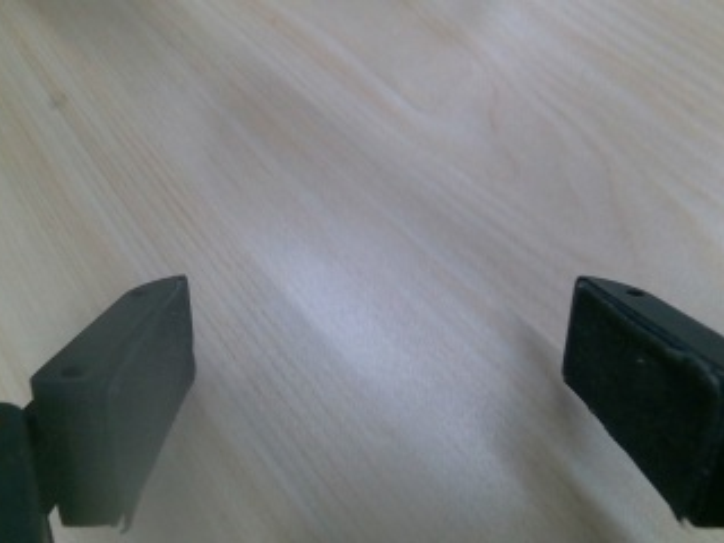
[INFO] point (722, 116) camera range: 14.6 cm
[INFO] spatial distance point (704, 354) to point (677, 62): 12.5 cm
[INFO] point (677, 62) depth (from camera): 15.4 cm
